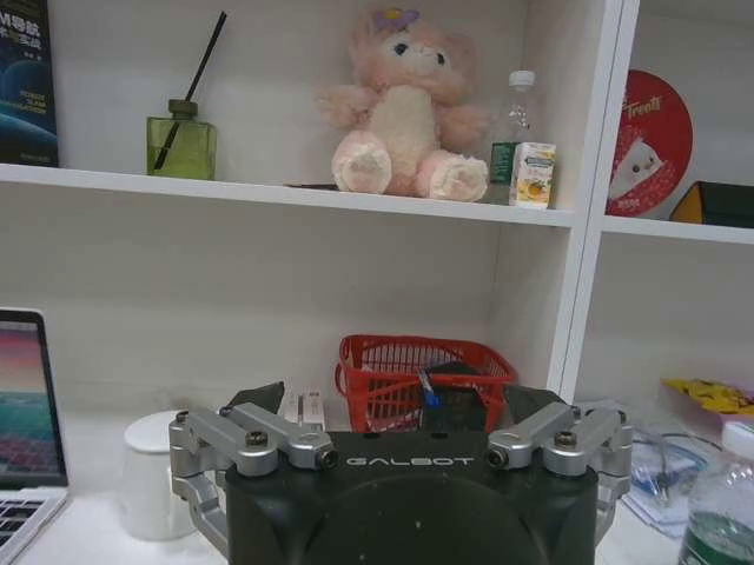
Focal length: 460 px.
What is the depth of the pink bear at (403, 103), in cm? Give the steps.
Real span ≈ 21.4 cm
Edge pixels: (318, 101), (471, 106)
Apparent span = sqrt((471 - 318)^2 + (106 - 101)^2) = 153 px
Distance from the camera = focal length * real span / apparent span = 460 * 21.4 / 153 = 64.3 cm
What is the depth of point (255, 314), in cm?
76.4
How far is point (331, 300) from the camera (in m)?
0.77
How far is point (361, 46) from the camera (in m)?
0.64
